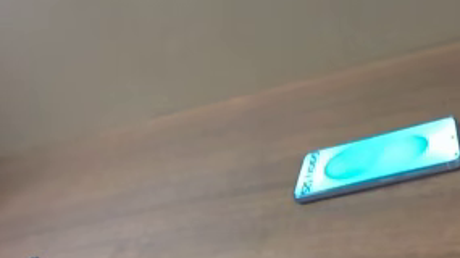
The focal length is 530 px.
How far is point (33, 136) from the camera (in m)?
0.883
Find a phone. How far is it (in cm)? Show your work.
Pixel: (412, 152)
Opposite edges: (299, 177), (458, 141)
Size in pixels = sqrt((458 - 299)**2 + (177 - 141)**2) = 163 px
Actual size ~ 14.2 cm
Depth = focal length * actual size / size in pixels = 530 * 14.2 / 163 = 46.2 cm
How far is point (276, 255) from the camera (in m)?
0.402
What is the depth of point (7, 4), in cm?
75.4
